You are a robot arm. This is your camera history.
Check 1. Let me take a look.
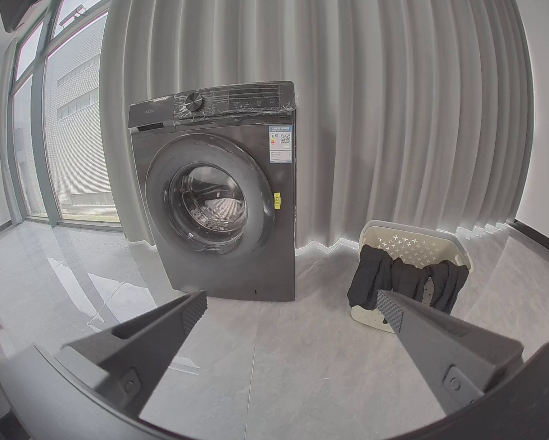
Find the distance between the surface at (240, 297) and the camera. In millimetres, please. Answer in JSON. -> {"value_mm": 805}
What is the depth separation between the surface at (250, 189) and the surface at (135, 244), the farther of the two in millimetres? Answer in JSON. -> {"value_mm": 714}
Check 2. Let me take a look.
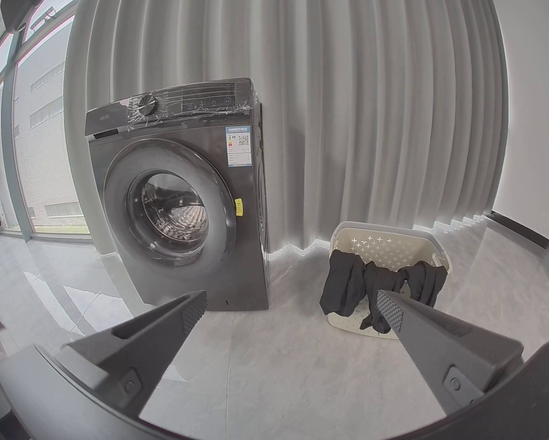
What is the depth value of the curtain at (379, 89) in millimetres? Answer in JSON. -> {"value_mm": 740}
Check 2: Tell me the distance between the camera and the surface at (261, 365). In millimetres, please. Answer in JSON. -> {"value_mm": 554}
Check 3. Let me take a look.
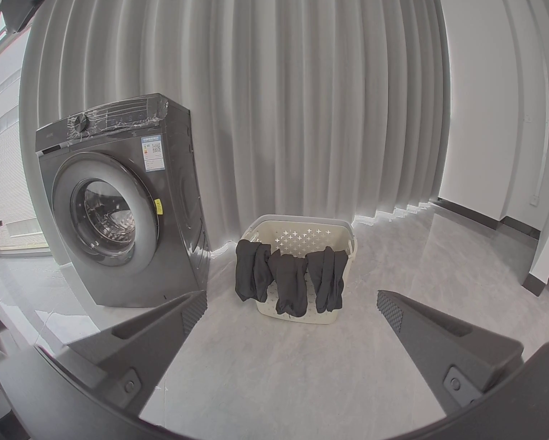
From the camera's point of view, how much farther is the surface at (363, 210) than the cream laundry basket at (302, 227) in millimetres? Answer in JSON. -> {"value_mm": 624}
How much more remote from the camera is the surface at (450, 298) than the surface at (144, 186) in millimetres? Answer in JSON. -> {"value_mm": 102}
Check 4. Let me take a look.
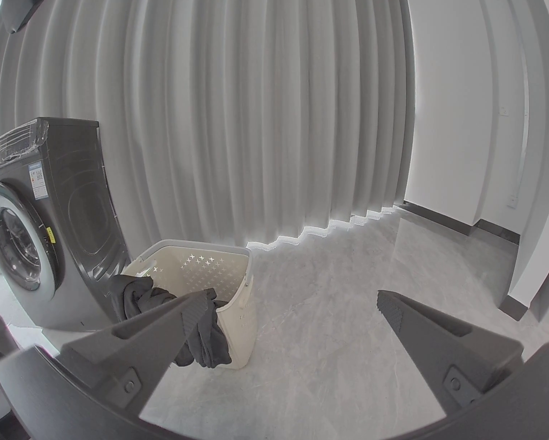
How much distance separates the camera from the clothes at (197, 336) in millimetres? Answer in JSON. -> {"value_mm": 366}
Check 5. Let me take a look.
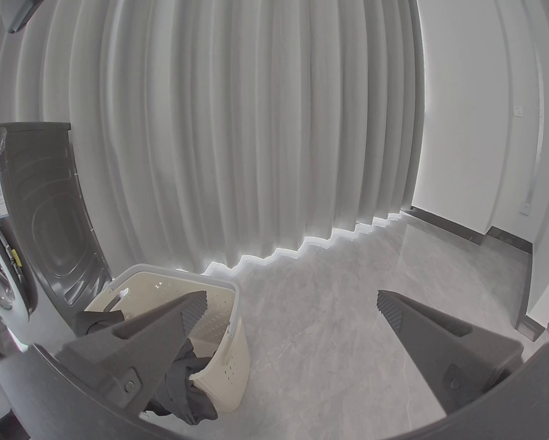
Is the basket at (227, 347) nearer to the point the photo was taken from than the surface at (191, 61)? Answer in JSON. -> {"value": true}
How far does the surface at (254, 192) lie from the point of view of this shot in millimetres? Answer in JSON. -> {"value_mm": 917}
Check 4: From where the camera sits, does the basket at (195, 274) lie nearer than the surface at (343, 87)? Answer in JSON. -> {"value": true}
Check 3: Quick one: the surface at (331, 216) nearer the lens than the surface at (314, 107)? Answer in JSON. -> {"value": false}
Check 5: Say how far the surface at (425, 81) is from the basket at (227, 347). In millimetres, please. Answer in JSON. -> {"value_mm": 2028}
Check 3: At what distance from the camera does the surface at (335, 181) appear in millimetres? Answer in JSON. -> {"value_mm": 1185}
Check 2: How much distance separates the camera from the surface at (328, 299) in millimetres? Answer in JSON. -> {"value_mm": 508}
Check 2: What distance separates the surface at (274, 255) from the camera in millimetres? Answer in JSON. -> {"value_mm": 1113}
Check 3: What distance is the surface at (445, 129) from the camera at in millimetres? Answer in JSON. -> {"value_mm": 1250}
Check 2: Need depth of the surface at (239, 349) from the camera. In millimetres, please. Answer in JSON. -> {"value_mm": 611}
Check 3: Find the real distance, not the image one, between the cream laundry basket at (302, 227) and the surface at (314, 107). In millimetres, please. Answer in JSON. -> {"value_mm": 729}
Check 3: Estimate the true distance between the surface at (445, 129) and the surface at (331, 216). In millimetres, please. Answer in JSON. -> {"value_mm": 1517}
